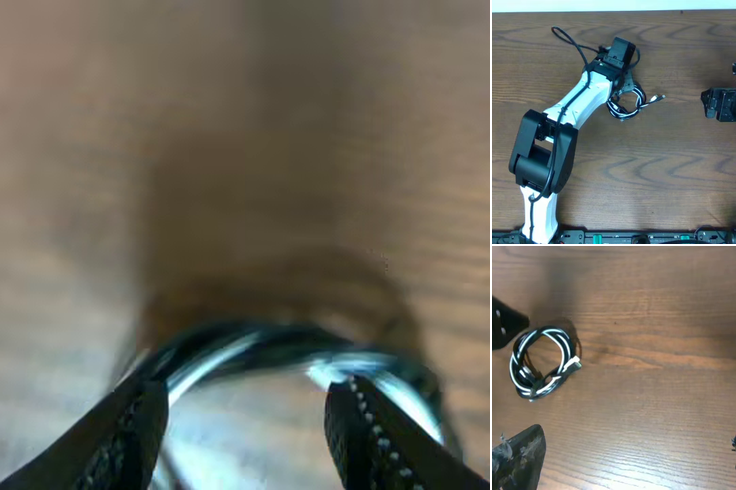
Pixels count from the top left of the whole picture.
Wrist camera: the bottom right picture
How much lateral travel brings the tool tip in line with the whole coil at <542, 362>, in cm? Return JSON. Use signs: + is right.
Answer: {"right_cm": -15.8}
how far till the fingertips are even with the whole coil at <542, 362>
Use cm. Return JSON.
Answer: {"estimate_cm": 26.7}
